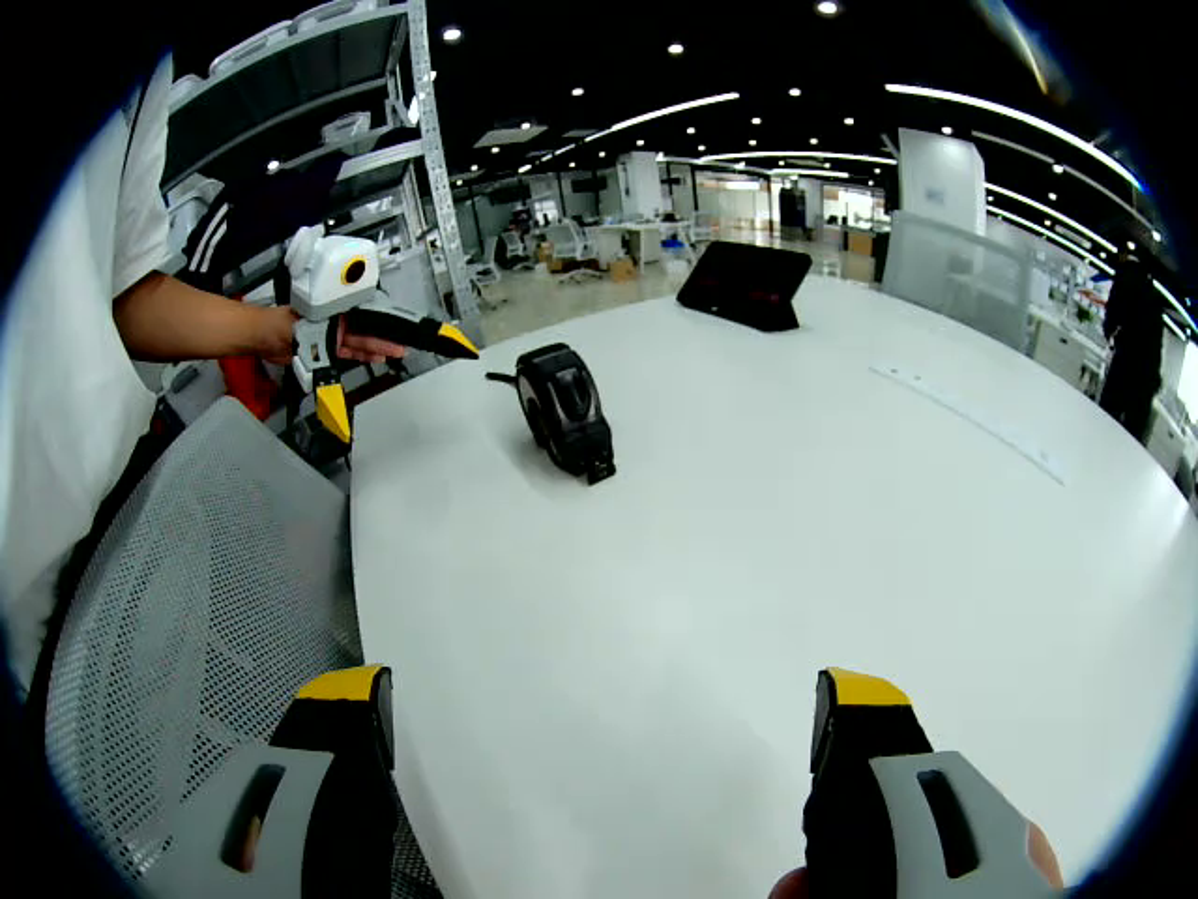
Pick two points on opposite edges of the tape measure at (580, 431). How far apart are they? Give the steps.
True size ≈ 11.2 cm
Opposite edges: (524, 353), (612, 474)
Apparent size = √((612 - 524)² + (474 - 353)²) = 150 px
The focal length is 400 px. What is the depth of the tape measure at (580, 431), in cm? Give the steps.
Depth = focal length × true size / apparent size = 400 × 11.2 / 150 = 29.9 cm
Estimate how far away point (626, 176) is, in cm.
456.2
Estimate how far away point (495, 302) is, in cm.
391.7
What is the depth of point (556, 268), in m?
4.596
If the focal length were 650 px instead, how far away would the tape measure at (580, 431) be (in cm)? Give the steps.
Depth = focal length × true size / apparent size = 650 × 11.2 / 150 = 48.5 cm
